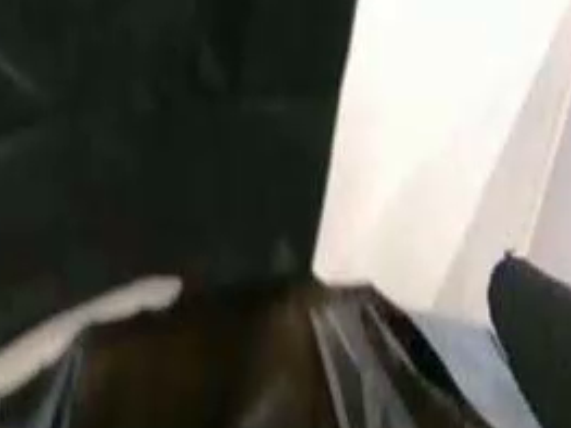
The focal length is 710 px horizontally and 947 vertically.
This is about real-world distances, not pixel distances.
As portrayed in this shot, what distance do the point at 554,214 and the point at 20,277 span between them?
0.586 m

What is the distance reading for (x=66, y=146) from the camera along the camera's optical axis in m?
0.448

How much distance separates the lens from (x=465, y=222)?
787 mm

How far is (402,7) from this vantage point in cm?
63.6

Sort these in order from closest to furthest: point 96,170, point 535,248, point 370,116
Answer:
point 96,170 → point 370,116 → point 535,248

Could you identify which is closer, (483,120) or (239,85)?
(239,85)

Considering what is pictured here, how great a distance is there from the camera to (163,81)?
0.478m

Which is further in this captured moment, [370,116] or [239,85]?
[370,116]

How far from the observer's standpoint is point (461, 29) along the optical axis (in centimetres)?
68.7

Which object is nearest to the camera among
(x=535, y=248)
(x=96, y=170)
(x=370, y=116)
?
(x=96, y=170)

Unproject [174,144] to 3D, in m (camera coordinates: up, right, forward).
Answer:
(0.037, -0.080, 0.501)

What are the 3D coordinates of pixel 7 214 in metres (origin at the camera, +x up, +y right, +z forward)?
(0.000, -0.179, 0.431)

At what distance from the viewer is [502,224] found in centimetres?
82.7

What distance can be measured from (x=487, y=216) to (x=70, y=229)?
0.490 meters

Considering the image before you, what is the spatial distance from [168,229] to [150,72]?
0.326ft

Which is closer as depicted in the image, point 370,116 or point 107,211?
point 107,211

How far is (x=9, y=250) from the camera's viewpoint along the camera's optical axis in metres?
0.439

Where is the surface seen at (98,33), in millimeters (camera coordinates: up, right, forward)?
(86, -119, 438)

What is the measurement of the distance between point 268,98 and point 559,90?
39.3cm

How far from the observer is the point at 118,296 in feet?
1.765

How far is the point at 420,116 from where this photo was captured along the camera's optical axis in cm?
69.3

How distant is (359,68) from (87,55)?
0.269 meters

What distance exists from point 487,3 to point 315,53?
231 millimetres
